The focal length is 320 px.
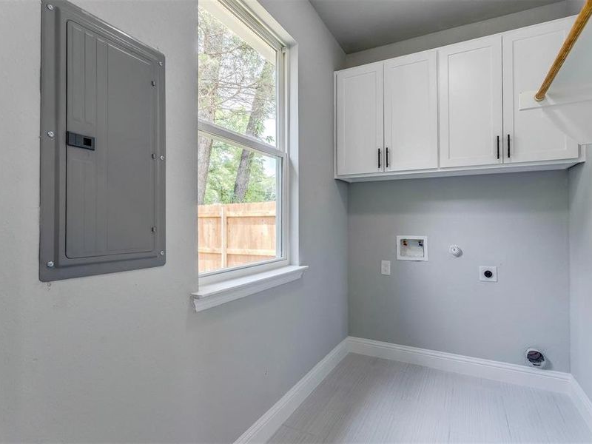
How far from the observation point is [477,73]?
2.09m

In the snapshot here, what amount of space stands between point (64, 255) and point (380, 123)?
213 centimetres

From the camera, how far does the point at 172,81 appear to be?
3.98 feet

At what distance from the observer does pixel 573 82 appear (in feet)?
4.47

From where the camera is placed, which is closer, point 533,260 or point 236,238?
point 236,238

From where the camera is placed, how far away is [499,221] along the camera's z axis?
7.65ft

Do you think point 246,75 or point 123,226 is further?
point 246,75

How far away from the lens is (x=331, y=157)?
8.32 feet

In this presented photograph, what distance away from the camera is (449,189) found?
249 centimetres

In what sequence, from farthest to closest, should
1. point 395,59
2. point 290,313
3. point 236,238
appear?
point 395,59
point 290,313
point 236,238

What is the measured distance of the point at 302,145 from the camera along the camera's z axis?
2.12m

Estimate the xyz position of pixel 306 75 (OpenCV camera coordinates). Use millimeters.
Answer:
(75, -986, 2188)

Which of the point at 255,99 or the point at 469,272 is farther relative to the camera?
the point at 469,272

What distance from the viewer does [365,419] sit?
1.89 meters

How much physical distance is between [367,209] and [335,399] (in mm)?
1485

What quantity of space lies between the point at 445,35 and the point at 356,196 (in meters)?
1.43

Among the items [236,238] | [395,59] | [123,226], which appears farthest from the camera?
[395,59]

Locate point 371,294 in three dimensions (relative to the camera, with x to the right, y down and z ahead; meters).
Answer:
(0.66, 0.62, 2.78)

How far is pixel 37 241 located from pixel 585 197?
8.28ft

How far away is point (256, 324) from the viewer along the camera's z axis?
1666 millimetres

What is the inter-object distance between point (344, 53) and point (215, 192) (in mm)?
2044

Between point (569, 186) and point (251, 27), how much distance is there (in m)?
2.26

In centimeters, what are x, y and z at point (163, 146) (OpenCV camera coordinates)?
(-47, -27, 117)
